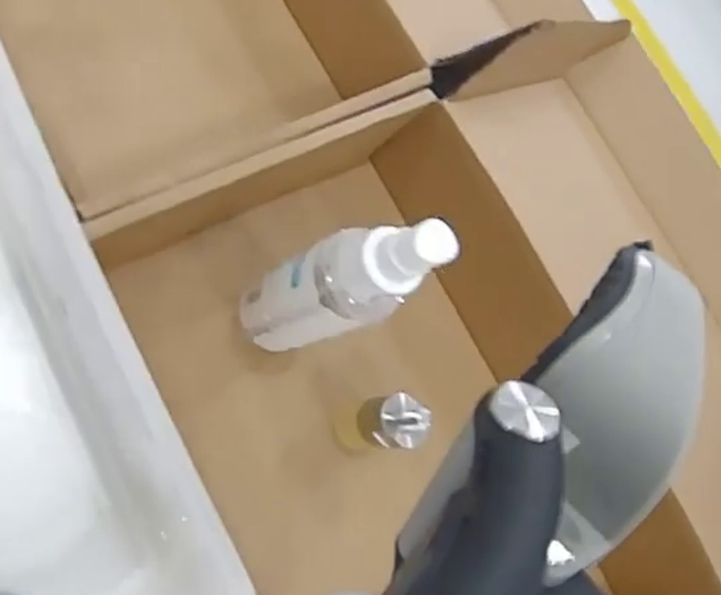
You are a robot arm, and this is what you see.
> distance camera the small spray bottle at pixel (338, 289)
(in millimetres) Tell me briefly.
Measured from the camera, the small spray bottle at pixel (338, 289) is 252 mm away.
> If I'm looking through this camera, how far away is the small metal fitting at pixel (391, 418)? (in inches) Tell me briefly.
In camera coordinates, the small metal fitting at pixel (391, 418) has a depth of 12.1 in.
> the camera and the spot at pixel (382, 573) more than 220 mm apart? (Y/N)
Y
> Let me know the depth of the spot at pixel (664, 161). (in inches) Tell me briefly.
The distance between the lens and the spot at pixel (664, 161) is 19.9 in.
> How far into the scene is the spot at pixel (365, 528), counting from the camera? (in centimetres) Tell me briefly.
The camera is separated from the spot at pixel (365, 528) by 34.1 cm.
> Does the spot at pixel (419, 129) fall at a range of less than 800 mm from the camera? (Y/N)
Y
